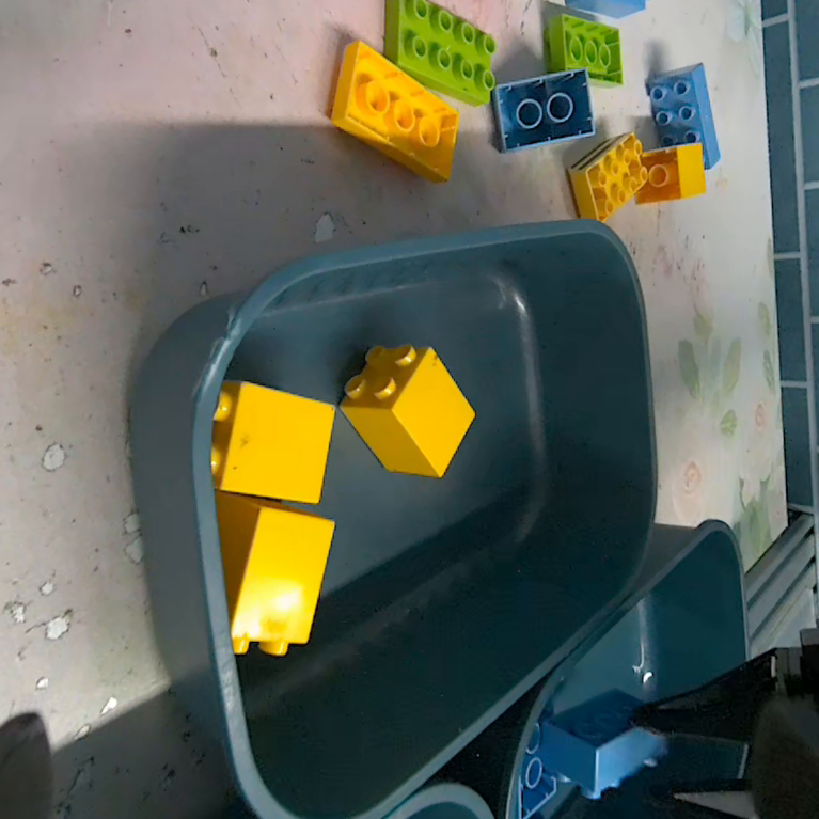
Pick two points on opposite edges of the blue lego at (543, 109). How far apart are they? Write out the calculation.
Actual size ≈ 4.8 cm
Opposite edges: (497, 118), (590, 101)
Size in the image = √((590 − 497)² + (118 − 101)²) = 95 px
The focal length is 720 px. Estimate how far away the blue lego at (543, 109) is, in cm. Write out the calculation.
Distance from the camera = focal length × actual size ÷ size in the image = 720 × 4.8 ÷ 95 = 36.4 cm
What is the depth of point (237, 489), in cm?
22.4
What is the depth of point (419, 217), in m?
0.33
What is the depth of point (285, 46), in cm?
27.8
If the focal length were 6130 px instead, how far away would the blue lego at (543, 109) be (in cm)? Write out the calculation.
Distance from the camera = focal length × actual size ÷ size in the image = 6130 × 4.8 ÷ 95 = 309.7 cm
